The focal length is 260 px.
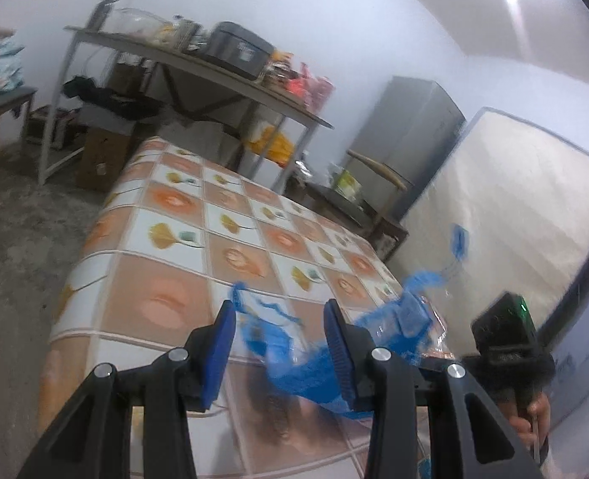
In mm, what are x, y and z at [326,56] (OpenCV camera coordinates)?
(298, -1601, 1840)

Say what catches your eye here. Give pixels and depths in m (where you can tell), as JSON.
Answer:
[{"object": "blue plastic bag", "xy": [301, 353]}, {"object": "table", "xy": [179, 278], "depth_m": 0.233}]

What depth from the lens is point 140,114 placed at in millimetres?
944

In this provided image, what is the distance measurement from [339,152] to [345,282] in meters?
2.214

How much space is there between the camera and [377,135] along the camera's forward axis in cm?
210.6

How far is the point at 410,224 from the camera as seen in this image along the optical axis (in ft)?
6.617

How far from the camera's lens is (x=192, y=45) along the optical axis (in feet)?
2.544

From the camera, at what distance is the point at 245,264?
1.059 feet

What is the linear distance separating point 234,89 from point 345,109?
166.6 centimetres

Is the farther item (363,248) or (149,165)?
(363,248)

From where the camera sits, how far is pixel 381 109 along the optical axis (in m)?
2.130

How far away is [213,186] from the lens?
1.582ft

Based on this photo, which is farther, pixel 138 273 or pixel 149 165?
pixel 149 165

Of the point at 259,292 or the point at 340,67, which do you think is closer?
the point at 259,292

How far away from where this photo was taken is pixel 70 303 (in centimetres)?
14.2

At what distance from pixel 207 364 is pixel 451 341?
1.782m

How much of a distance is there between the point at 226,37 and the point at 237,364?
1.026 meters

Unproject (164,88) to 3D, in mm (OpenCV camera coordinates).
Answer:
(-932, -1114, 1484)
